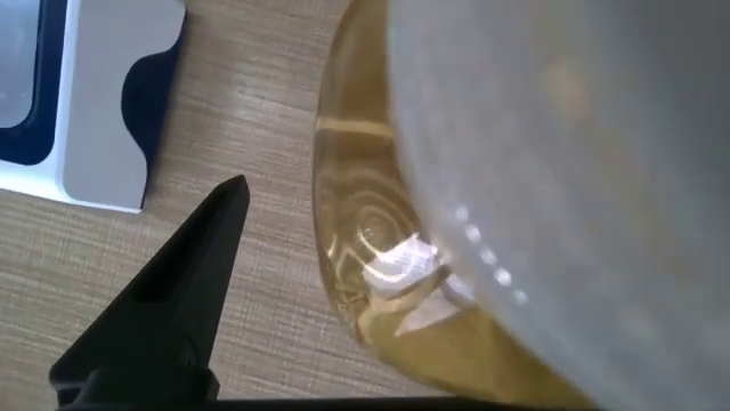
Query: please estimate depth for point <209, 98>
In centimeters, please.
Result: 18.4 cm
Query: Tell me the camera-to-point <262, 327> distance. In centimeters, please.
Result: 17.9 cm
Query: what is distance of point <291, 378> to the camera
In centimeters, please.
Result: 17.9 cm
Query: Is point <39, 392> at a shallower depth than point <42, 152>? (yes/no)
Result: No
